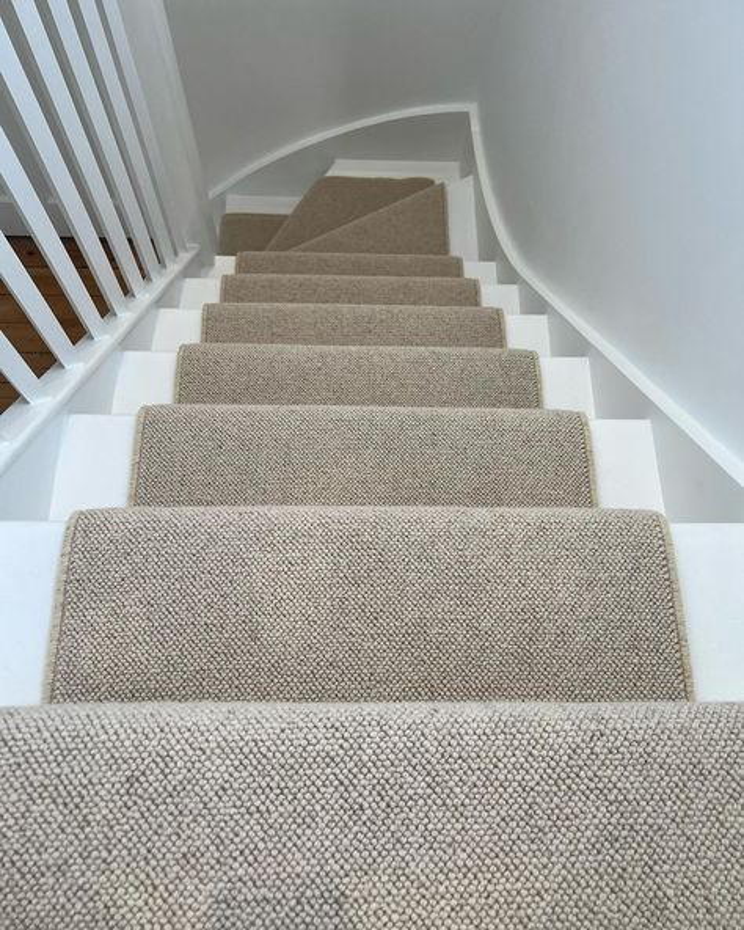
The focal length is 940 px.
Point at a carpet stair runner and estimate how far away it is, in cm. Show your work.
Position in the image: (369, 605)
Opposite edges: (63, 605), (675, 605)
Apparent span = 675 − 63 = 612 px
Real span ≈ 65.4 cm
Distance = focal length × real span ÷ apparent span = 940 × 65.4 ÷ 612 = 100.5 cm
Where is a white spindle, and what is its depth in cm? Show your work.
Position in the image: (76, 139)
Opposite edges: (16, 0), (135, 292)
Apparent span = √((135 − 16)² + (292 − 0)²) = 315 px
Real span ≈ 43.7 cm
Distance = focal length × real span ÷ apparent span = 940 × 43.7 ÷ 315 = 130.4 cm
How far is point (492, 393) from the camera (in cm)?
150.2
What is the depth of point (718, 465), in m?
1.144
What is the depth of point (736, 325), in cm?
112.8
